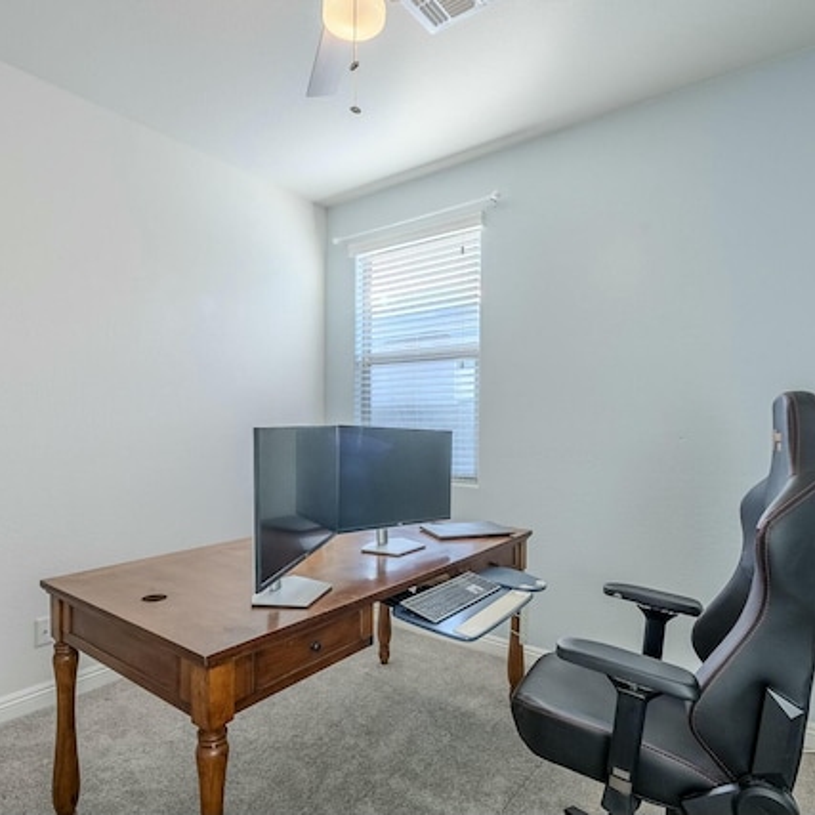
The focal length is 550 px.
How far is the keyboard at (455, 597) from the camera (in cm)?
170.1
